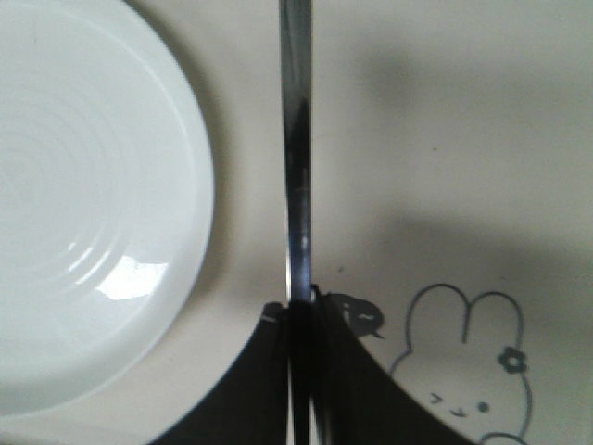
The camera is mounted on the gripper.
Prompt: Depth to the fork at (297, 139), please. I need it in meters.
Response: 0.089

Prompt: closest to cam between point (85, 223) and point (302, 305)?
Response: point (302, 305)

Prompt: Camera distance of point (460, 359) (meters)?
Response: 0.193

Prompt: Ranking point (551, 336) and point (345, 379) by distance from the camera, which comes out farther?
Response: point (551, 336)

